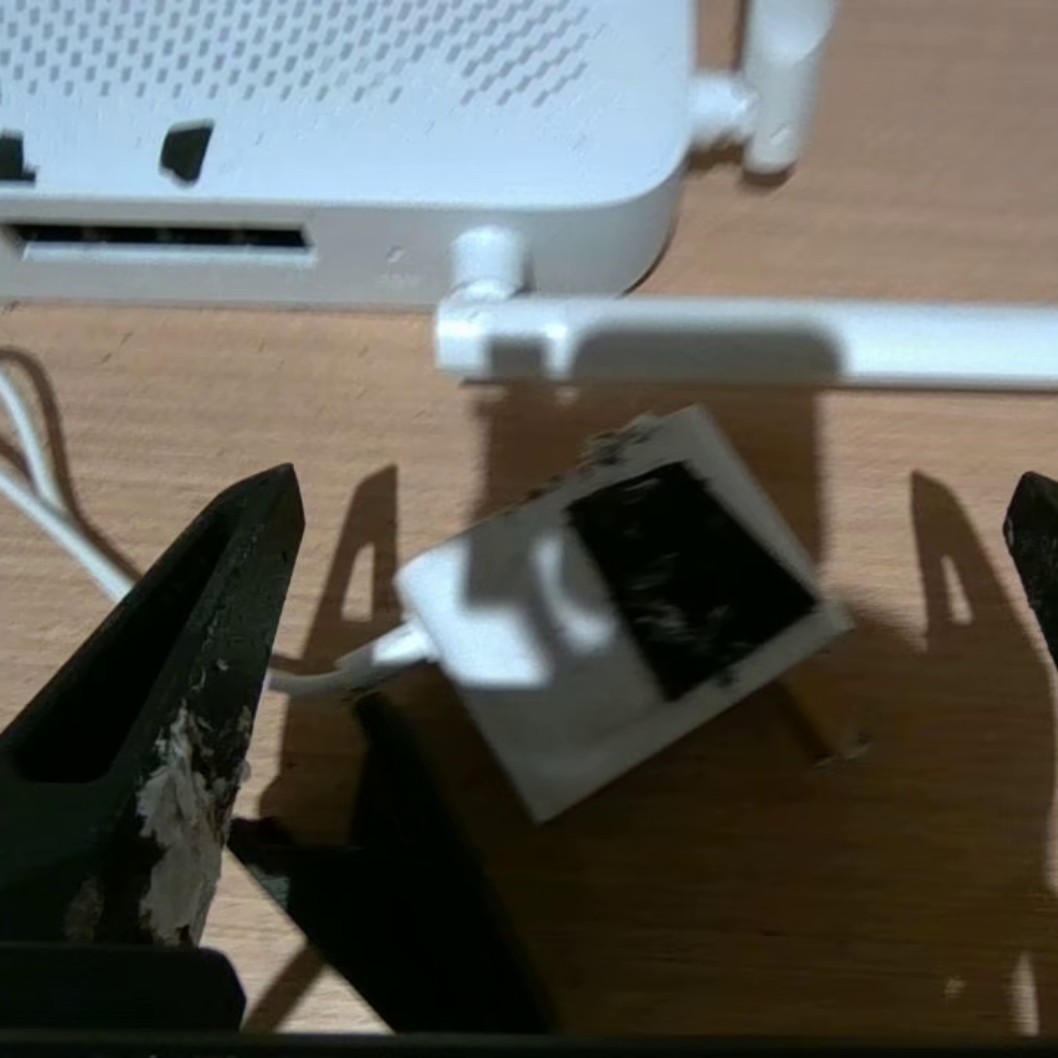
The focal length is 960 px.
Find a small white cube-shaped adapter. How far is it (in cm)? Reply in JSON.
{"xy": [622, 626], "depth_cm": 13.9}
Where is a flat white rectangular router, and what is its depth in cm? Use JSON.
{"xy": [149, 132], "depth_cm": 15.4}
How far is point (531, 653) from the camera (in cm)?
13.8
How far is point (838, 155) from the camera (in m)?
0.196
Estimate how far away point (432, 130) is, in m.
0.155
